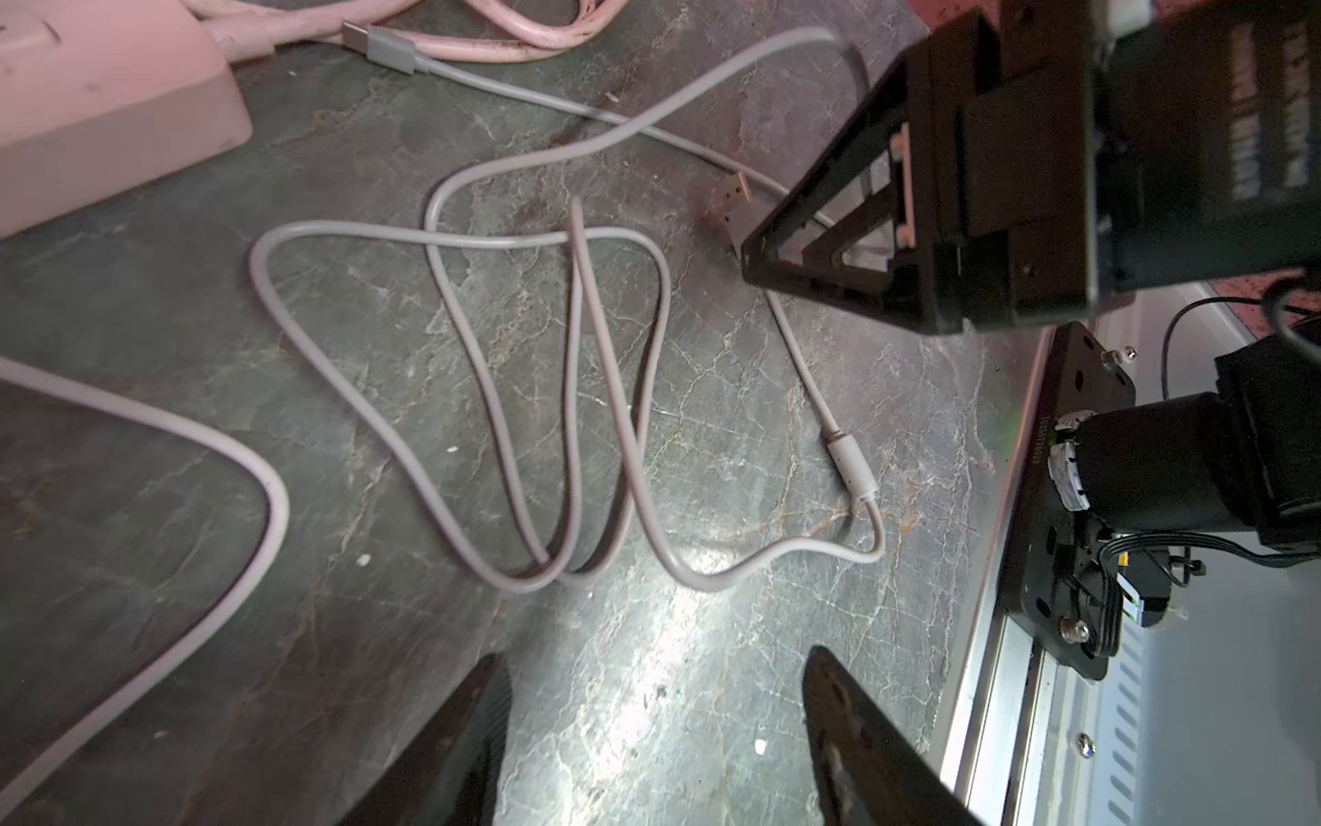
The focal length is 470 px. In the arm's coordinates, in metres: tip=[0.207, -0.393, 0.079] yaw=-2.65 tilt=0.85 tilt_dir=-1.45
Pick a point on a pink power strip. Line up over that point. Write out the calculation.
Pink power strip: pixel (121, 101)
Spot straight below the gripper: (578, 631)
Error right in the picture ≈ -0.133 m
Error up in the picture ≈ 0.125 m
Picture right, in the arm's axes = (cos(yaw), sin(yaw)) = (cos(-2.65), sin(-2.65)) = (-0.882, -0.472)
Picture up, in the arm's axes = (-sin(yaw), cos(yaw)) = (0.472, -0.882)
Move = error right × picture right + error up × picture up = -0.133 × (-0.882, -0.472) + 0.125 × (0.472, -0.882) = (0.176, -0.047) m
Target = tip + move = (0.207, -0.393) + (0.176, -0.047) = (0.383, -0.440) m
Length of the move = √(0.176² + (-0.047)²) = 0.182 m
Lined up before moving (within 0.02 m)? 0.182 ≥ 0.02, so no
